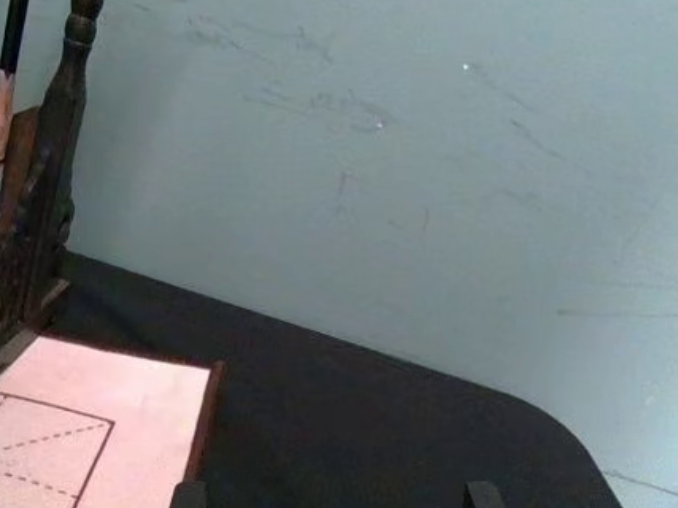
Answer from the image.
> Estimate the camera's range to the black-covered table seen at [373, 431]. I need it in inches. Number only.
14.2
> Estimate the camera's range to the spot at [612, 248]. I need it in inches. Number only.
17.5
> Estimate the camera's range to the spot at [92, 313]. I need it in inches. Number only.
14.1
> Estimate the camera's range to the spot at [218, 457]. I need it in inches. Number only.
11.4
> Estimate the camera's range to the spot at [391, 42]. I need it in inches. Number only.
15.5
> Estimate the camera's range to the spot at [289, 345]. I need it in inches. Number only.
16.3
